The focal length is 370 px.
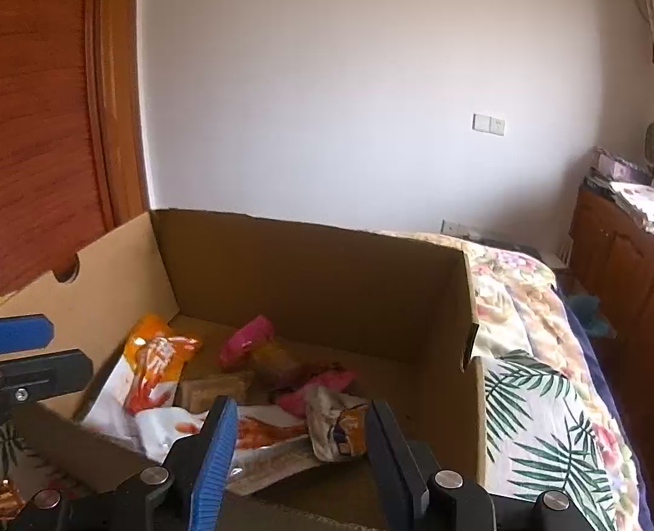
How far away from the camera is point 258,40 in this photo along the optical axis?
1692 mm

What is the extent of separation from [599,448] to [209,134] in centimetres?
218.2

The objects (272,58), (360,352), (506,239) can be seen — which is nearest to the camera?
(360,352)

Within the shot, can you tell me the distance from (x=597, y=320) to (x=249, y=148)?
195.5 centimetres

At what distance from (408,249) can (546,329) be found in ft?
2.557

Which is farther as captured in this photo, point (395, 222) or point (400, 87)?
point (395, 222)

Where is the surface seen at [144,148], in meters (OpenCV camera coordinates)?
(-1.130, -0.776, 2.071)

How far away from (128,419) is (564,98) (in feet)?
7.079

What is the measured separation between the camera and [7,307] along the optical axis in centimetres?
19.0

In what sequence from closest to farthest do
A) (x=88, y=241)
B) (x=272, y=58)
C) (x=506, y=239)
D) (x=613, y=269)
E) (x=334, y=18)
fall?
(x=88, y=241), (x=613, y=269), (x=334, y=18), (x=272, y=58), (x=506, y=239)

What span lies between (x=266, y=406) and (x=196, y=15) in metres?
2.173

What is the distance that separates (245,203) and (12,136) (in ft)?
4.962

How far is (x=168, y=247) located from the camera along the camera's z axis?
36.1cm

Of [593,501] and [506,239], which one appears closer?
[593,501]

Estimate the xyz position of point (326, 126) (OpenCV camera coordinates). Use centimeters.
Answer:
(0.5, -73.7, 186.6)

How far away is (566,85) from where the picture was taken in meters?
1.483

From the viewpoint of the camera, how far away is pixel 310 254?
12.62 inches

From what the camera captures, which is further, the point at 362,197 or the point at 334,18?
the point at 362,197

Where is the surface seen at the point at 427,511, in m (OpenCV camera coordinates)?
(0.023, 0.053, 0.066)

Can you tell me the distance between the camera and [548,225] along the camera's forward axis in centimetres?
184.2

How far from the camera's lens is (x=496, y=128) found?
5.547ft

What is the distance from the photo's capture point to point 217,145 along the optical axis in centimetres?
200.7

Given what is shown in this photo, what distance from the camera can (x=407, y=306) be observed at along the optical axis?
12.35 inches
